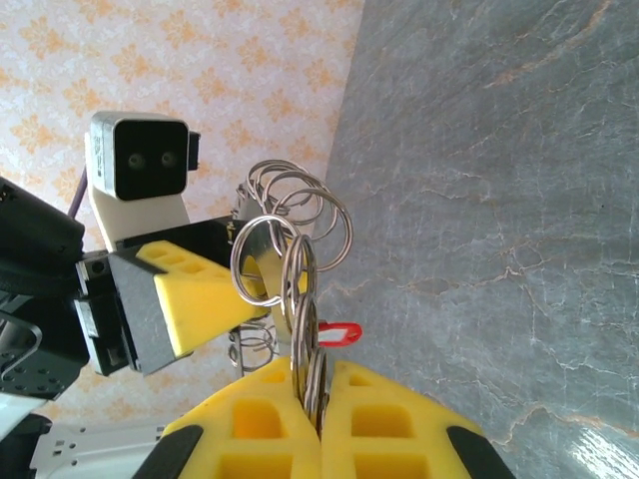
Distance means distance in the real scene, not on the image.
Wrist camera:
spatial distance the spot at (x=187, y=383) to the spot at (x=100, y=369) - 25.1 inches.
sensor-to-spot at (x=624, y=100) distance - 9.1 inches.
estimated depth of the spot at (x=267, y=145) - 28.4 inches.
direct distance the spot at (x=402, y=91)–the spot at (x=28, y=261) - 16.5 inches.
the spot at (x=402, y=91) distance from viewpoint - 18.9 inches.
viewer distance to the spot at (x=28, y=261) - 8.7 inches.
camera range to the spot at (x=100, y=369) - 7.6 inches.
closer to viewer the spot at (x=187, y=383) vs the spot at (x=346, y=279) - The spot at (x=346, y=279).
